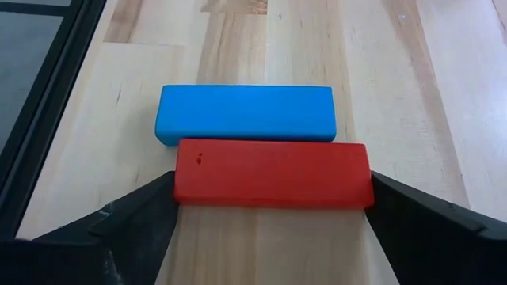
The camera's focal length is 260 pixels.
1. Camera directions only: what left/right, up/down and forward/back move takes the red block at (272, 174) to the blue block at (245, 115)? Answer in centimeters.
left 1.0 / up 2.1 / forward 0.6
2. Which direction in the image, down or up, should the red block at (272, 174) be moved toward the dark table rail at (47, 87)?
up
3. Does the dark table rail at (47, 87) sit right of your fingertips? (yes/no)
no
